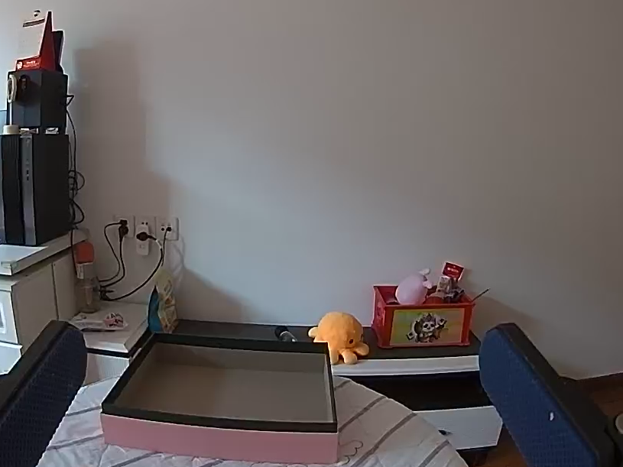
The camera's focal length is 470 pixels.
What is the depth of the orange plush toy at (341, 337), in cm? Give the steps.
Physical span: about 18.5 cm
Endpoints: (323, 315), (359, 359)
Span in the image = sqrt((359 - 323)^2 + (359 - 315)^2) = 57 px
Depth = focal length * physical span / span in the image = 470 * 18.5 / 57 = 152.5 cm
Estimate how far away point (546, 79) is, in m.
1.655
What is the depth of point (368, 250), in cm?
171.9
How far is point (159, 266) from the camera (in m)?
1.723
